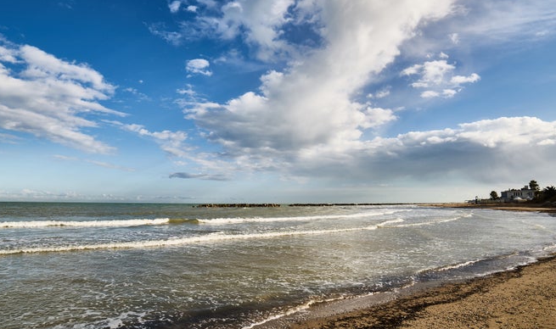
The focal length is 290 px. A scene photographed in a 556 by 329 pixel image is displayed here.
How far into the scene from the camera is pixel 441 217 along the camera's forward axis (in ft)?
162

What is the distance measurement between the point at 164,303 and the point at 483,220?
4641 cm

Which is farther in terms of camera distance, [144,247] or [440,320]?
[144,247]

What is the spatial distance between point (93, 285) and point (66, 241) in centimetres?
1225

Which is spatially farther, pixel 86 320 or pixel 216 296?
pixel 216 296

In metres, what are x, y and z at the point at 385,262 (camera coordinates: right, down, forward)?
(4.81, 4.47, 13.28)

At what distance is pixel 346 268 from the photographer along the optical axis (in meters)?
12.1

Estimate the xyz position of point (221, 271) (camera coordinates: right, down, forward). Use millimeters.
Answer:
(-2184, 4209, 11249)

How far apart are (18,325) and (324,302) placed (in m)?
7.32

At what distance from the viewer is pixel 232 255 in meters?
14.7

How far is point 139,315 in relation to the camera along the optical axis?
23.1ft

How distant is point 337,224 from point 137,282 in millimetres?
27189

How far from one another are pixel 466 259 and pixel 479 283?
487 centimetres

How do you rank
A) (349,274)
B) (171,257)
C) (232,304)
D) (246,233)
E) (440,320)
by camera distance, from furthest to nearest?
(246,233) → (171,257) → (349,274) → (232,304) → (440,320)

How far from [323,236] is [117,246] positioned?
14.1m

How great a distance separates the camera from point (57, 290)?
895 centimetres

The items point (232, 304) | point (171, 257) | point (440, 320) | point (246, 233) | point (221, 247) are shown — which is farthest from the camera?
point (246, 233)

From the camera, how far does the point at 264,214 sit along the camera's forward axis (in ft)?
196

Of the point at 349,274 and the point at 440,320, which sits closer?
the point at 440,320

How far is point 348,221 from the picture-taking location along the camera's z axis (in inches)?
1508

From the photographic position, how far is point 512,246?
18221 mm

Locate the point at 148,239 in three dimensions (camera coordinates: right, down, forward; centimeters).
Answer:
(-903, 534, 2018)

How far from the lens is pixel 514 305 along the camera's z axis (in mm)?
7391
